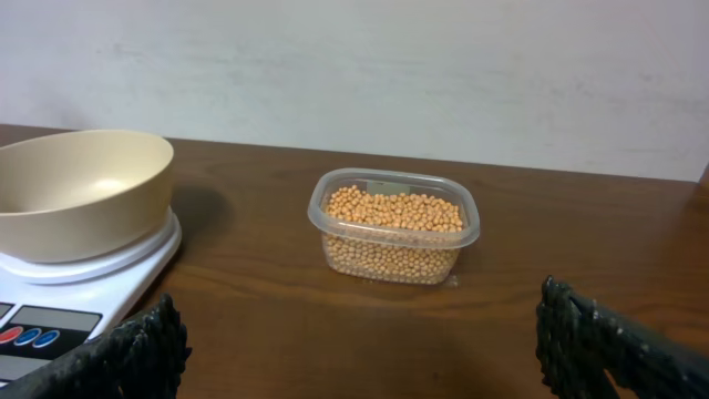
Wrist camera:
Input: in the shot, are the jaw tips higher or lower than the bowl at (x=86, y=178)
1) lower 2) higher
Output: 1
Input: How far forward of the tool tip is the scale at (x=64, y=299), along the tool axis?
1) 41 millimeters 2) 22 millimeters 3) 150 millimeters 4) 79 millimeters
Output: 3
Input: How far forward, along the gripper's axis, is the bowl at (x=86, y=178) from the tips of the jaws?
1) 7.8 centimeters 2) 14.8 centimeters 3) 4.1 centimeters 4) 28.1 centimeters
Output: 4
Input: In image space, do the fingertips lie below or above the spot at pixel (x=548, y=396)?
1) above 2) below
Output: 1
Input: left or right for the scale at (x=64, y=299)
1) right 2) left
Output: 2
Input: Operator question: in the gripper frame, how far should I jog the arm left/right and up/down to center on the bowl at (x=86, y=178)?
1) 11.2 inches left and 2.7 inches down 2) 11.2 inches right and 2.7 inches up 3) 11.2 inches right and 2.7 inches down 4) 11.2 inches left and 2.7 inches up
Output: 1
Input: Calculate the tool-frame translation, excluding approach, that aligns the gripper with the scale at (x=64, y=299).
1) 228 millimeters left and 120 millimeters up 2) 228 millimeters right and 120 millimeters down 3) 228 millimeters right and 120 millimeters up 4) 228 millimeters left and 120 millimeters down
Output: 4
